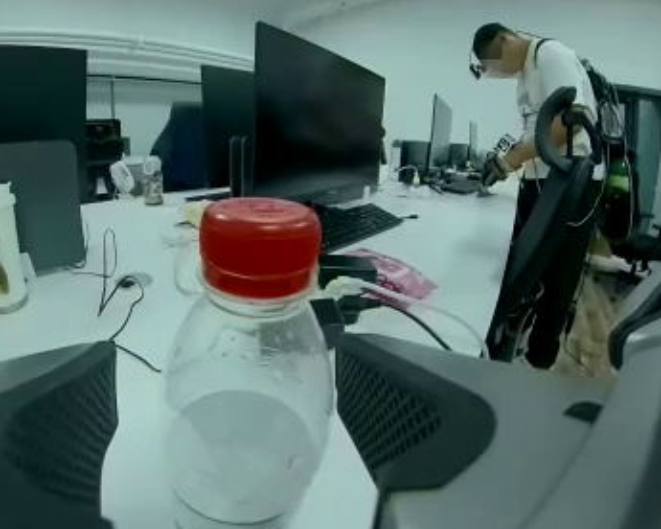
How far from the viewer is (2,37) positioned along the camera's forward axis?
2.874 ft

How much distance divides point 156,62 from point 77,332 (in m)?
3.617

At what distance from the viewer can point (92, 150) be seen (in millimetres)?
1739

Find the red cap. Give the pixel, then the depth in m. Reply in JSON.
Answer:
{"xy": [261, 248], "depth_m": 0.065}

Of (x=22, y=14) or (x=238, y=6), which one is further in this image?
(x=238, y=6)

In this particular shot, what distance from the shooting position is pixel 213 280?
6.9cm

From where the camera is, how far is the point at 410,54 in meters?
3.076

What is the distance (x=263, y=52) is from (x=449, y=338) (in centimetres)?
55.8

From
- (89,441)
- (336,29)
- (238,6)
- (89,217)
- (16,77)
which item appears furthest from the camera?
(336,29)

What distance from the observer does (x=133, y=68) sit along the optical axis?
224.3cm

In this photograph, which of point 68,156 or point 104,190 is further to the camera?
point 104,190

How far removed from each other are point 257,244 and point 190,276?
18.87 inches

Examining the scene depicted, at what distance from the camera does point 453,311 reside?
500 mm

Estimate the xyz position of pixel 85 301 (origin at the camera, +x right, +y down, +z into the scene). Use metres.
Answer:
(-0.365, 0.077, 0.344)

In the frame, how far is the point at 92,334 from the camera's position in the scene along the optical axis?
294 mm

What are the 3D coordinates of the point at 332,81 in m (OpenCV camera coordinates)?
(0.029, -0.442, 0.640)

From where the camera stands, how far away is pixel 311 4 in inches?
128.25

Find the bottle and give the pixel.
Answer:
(248, 390)

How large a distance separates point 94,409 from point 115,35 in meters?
3.381
